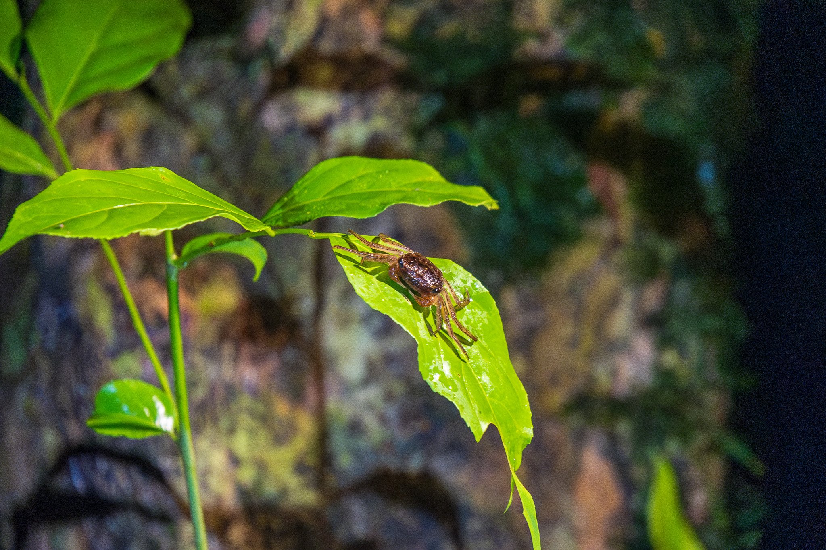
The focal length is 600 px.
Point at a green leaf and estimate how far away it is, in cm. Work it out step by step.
Position in the image: (368, 189)
Endpoints: (273, 204), (487, 191)
Span in pixels = sqrt((487 - 273)^2 + (204 - 191)^2) = 214 px
Real span: about 5.9 cm
Depth = focal length * real span / span in pixels = 600 * 5.9 / 214 = 16.5 cm
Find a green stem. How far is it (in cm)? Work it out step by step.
Position in the image: (136, 318)
Endpoints: (101, 239), (173, 401)
Span in pixels = sqrt((173 - 101)^2 + (401 - 239)^2) = 177 px
Real span: about 6.0 cm
Depth = focal length * real span / span in pixels = 600 * 6.0 / 177 = 20.3 cm
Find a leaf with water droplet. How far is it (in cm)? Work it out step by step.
Position in the image: (133, 411)
Endpoints: (95, 406), (176, 415)
Span in pixels = sqrt((176 - 95)^2 + (415 - 406)^2) = 81 px
Real span: about 2.7 cm
Depth = focal length * real span / span in pixels = 600 * 2.7 / 81 = 20.0 cm
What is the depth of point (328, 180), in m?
0.167
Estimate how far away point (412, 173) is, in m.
0.170
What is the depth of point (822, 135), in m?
0.288
